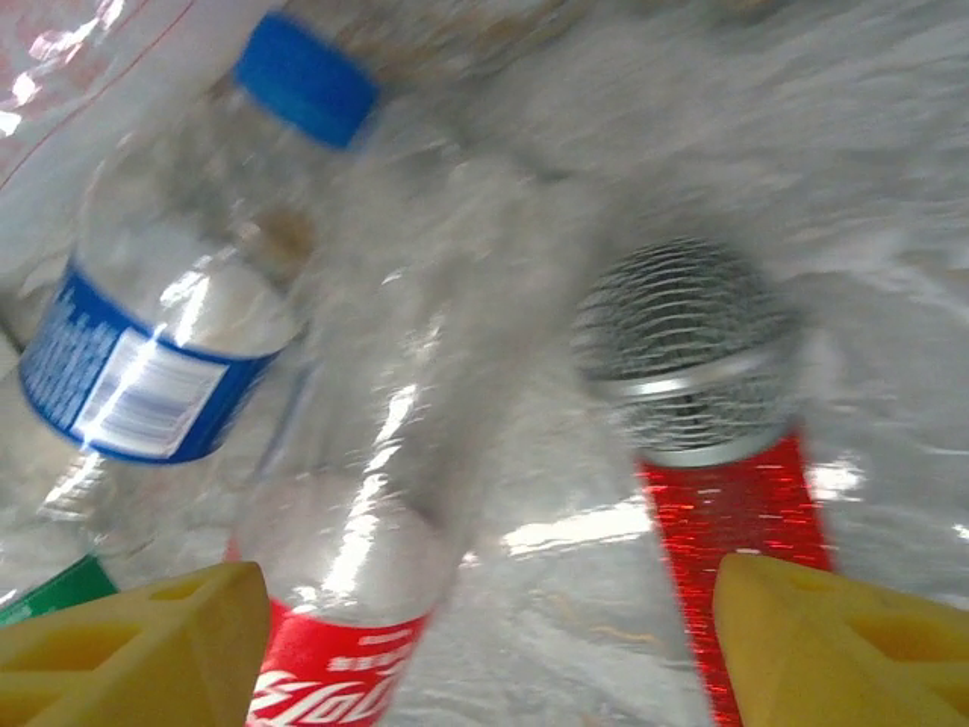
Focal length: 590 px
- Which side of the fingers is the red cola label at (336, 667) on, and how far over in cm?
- 3.9 centimetres left
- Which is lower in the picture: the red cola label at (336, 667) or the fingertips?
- the red cola label at (336, 667)
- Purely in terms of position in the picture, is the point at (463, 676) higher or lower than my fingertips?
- lower
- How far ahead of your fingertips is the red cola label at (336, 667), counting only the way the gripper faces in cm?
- 3.2 centimetres
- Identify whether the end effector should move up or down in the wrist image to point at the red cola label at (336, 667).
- down
